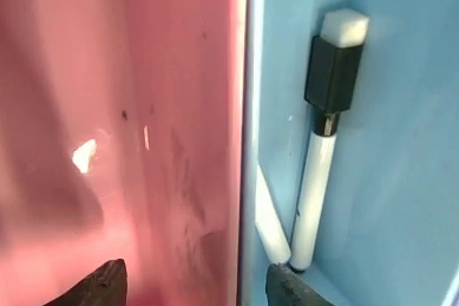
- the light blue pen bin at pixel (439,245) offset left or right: Right 0.072 meters.
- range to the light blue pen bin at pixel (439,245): 0.137 meters.
